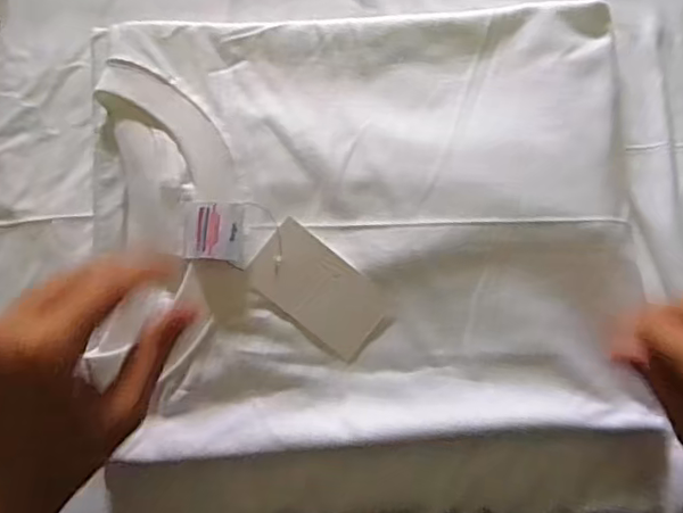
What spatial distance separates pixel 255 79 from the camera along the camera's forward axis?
0.420 m

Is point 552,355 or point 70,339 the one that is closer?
point 70,339

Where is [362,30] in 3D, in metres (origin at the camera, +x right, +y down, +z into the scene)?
(0.013, -0.142, 0.423)

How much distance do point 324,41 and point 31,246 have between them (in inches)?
8.60

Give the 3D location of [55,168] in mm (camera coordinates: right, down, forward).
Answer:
(-177, -54, 428)

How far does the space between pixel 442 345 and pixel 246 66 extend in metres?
0.210

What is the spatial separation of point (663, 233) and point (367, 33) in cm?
22.4

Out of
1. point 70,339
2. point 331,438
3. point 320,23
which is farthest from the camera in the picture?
point 320,23

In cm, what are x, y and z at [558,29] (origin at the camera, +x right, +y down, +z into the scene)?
(13.4, -14.1, 41.1)

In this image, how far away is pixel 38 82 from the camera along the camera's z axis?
1.444 ft

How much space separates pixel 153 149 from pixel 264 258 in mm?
92

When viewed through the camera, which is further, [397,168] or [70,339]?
[397,168]

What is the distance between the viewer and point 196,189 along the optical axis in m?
0.396

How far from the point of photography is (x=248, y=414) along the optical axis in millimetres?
385

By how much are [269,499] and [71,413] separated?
148 mm

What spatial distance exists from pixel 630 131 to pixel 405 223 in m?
0.160

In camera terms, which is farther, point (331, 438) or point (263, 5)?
point (263, 5)

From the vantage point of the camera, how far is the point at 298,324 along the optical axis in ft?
1.284

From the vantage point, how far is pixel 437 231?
1.276 feet

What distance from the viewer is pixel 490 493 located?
0.386 meters

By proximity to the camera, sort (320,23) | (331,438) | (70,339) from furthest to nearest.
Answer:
(320,23) → (331,438) → (70,339)

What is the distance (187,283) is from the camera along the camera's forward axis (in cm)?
39.3

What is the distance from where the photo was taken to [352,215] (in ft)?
1.307
